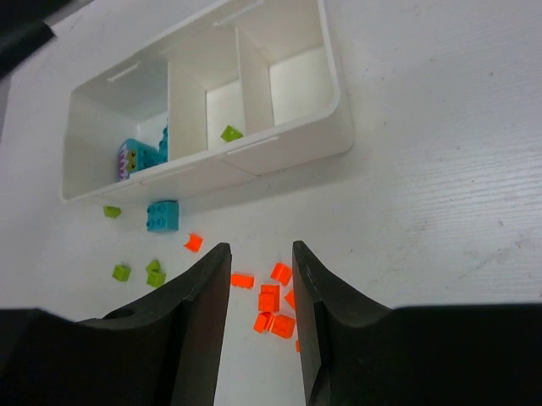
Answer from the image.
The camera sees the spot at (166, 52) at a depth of 0.338 m.
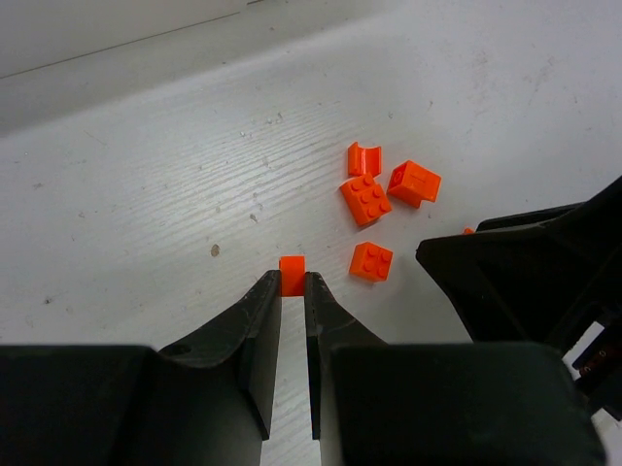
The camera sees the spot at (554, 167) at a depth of 0.266 m.
